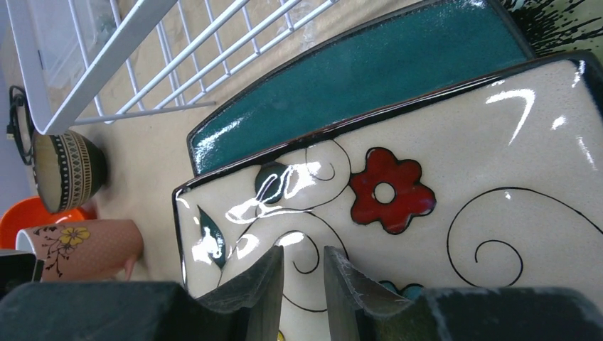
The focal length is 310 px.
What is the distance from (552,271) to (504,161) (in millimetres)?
41

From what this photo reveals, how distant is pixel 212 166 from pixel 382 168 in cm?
9.5

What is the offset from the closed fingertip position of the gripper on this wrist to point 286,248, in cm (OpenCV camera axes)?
(-0.8, 0.2, 1.2)

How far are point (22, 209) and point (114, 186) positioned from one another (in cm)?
14.8

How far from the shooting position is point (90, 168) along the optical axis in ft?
1.248

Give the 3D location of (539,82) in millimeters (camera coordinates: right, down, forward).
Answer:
(77, -31, 101)

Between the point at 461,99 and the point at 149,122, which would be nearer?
the point at 461,99

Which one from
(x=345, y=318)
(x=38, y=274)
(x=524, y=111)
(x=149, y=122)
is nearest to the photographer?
(x=345, y=318)

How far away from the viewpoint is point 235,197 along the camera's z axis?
0.168 metres

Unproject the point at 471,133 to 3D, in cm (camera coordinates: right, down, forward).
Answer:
(6.0, -1.5, 11.1)

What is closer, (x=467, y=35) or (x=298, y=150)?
(x=467, y=35)

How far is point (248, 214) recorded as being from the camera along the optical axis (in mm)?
166

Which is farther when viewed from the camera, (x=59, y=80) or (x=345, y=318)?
(x=59, y=80)

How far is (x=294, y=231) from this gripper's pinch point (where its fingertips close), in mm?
12

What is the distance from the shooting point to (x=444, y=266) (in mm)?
122

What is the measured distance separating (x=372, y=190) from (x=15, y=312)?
0.385 ft

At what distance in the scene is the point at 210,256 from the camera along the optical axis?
0.591 feet

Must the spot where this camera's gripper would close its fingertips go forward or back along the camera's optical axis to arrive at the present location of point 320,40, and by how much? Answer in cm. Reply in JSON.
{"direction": "forward", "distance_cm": 5.1}

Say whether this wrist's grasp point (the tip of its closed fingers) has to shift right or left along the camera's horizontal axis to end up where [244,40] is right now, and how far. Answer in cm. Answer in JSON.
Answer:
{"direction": "left", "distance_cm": 3.2}

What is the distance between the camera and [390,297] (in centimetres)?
8.0

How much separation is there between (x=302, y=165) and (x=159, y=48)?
24.9 centimetres

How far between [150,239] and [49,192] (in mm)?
172

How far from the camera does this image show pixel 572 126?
98 mm

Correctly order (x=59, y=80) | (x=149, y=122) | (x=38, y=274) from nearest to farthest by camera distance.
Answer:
1. (x=38, y=274)
2. (x=149, y=122)
3. (x=59, y=80)

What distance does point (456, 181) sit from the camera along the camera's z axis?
0.116 m

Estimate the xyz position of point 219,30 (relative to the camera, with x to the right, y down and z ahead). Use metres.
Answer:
(-0.072, -0.118, 0.252)

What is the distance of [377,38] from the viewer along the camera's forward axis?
4.83 inches
